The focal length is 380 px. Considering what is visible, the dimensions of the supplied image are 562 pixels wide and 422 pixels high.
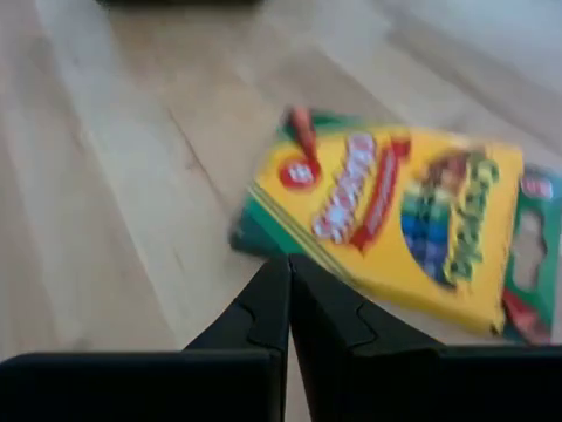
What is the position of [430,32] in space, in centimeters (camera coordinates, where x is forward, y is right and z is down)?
(20.4, 7.8, -9.3)

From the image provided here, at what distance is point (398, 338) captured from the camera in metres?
0.063

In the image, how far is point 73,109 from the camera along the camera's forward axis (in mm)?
223

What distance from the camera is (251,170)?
17.9 centimetres

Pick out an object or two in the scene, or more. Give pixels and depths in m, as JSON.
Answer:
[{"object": "crayon box", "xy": [411, 229], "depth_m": 0.144}]

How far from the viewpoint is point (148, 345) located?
0.146m

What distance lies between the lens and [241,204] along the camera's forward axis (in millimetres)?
171

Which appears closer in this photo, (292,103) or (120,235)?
(120,235)

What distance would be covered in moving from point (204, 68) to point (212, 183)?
82 millimetres

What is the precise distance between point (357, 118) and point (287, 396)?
12.4 centimetres

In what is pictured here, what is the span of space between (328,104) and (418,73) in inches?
1.83

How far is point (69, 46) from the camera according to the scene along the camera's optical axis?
25.7cm

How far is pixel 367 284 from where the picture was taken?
137 millimetres

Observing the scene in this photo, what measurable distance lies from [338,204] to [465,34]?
12.1 cm

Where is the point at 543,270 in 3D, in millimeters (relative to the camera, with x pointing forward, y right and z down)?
(138, 91, 21)

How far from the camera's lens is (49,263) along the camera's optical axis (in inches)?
6.79

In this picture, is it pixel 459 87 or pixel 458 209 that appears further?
pixel 459 87

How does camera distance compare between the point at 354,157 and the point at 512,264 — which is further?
the point at 354,157
